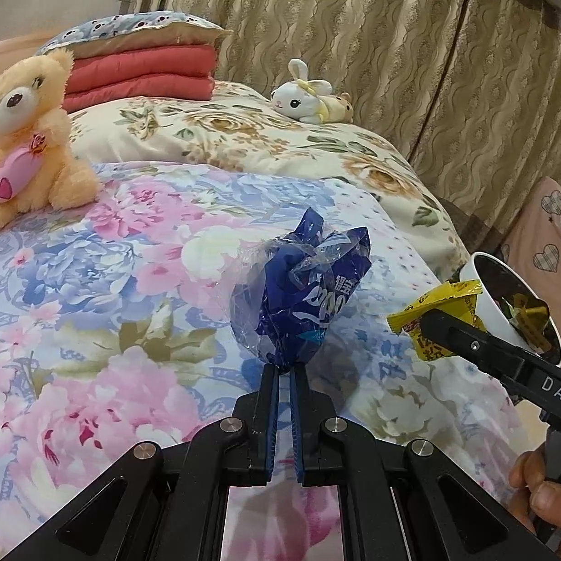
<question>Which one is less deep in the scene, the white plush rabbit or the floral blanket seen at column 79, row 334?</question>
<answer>The floral blanket</answer>
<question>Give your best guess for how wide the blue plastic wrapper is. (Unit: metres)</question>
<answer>0.049 m</answer>
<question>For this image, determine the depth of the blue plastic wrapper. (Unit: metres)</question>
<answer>0.113 m</answer>
